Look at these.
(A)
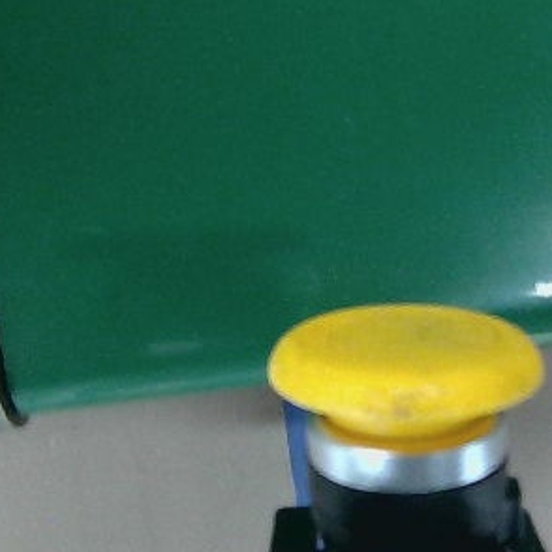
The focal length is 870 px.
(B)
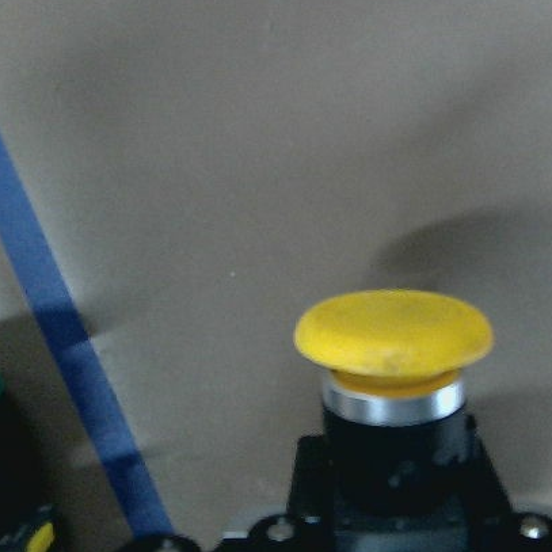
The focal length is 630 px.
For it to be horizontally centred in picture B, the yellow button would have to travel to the left.
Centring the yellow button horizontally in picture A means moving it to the left.
